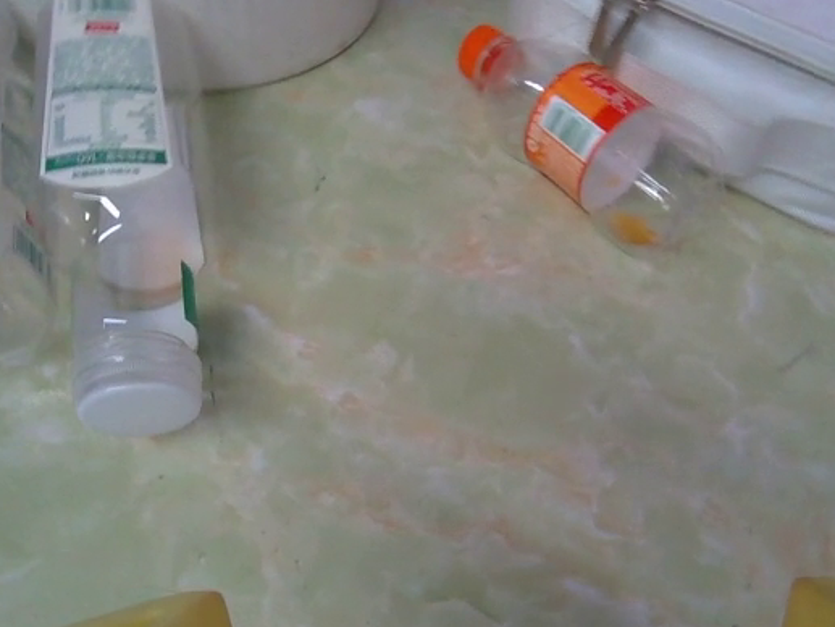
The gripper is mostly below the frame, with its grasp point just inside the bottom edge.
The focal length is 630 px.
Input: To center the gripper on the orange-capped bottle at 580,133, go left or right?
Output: right
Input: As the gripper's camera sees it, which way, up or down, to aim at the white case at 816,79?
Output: up
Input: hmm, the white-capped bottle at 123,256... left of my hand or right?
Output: left
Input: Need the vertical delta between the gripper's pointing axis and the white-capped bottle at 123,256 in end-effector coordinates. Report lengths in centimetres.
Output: up by 1.3
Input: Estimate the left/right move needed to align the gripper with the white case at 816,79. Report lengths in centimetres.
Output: right by 14.5
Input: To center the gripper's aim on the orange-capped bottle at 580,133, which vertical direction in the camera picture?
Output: up
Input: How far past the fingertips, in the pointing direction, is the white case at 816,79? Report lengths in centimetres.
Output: 24.7
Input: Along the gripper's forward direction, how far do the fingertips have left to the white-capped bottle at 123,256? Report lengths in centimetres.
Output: 15.9
